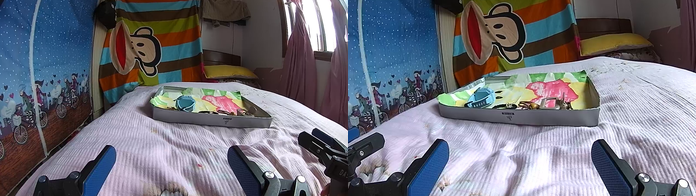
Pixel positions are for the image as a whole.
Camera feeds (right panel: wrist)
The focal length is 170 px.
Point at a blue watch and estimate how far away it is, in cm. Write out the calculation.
Pixel: (481, 98)
Edges: (469, 99), (495, 96)
Span in pixels = sqrt((495 - 469)^2 + (99 - 96)^2) = 26 px
Real span: about 6.3 cm
Depth = focal length * real span / span in pixels = 170 * 6.3 / 26 = 41.2 cm
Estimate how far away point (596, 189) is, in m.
0.142
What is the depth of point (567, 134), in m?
0.251
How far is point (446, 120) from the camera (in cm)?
34.2
